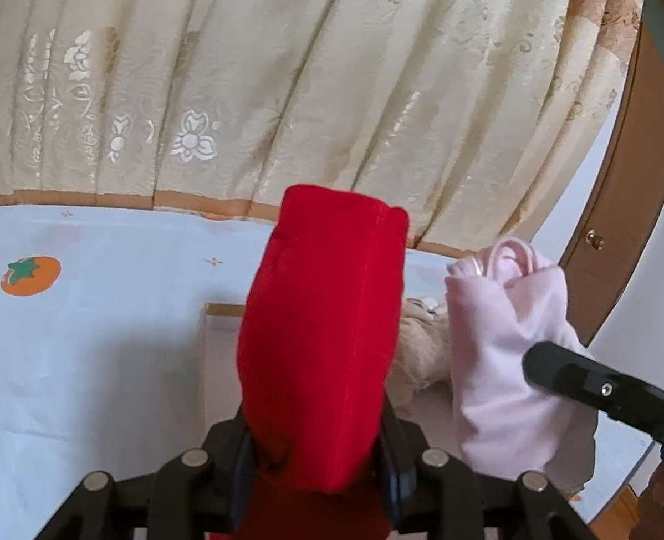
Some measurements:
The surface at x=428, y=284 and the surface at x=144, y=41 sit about 58.3 cm from each other.
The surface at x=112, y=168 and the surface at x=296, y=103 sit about 29.6 cm from each other.
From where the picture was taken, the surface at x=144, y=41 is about 33.3 cm away.
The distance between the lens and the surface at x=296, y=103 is 46.4 cm.
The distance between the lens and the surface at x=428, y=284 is 56.2 cm.
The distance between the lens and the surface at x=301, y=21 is 40.0 cm.
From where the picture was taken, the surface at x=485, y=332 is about 11.9 cm away.
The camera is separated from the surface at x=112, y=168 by 42.4 cm.
